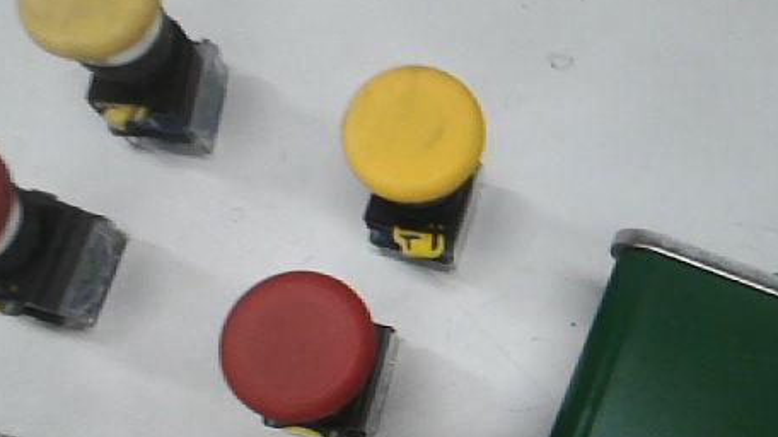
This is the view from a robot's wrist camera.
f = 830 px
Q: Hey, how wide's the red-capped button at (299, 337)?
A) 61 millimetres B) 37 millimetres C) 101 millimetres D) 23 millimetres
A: B
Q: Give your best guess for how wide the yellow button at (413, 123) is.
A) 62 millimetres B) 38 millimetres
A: B
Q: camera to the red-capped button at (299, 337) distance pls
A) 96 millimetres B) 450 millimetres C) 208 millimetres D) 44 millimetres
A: C
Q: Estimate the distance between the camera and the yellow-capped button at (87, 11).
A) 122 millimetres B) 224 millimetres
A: B
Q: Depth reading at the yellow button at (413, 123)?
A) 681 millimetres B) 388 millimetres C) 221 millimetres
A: C
